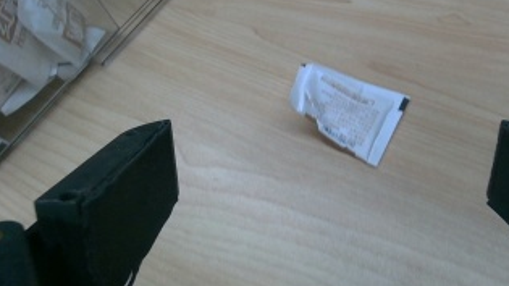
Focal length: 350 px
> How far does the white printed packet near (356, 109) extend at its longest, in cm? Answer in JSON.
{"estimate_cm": 6.2}
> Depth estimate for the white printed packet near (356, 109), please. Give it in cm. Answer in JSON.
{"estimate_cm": 20.4}
